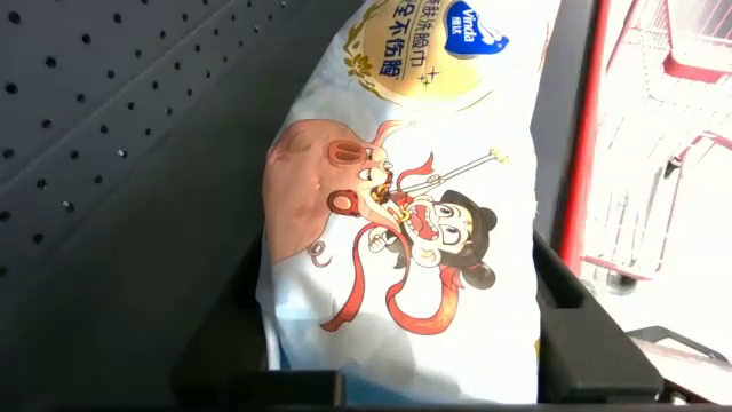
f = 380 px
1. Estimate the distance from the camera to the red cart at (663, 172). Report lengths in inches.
about 50.7 in
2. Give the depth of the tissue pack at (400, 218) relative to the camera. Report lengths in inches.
about 3.2 in
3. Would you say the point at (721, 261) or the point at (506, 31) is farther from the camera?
the point at (721, 261)
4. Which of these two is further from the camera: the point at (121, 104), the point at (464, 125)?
the point at (121, 104)
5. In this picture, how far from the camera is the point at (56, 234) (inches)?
about 9.8 in
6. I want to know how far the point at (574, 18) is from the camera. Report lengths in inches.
about 14.3 in
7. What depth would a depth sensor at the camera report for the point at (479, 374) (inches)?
about 2.6 in
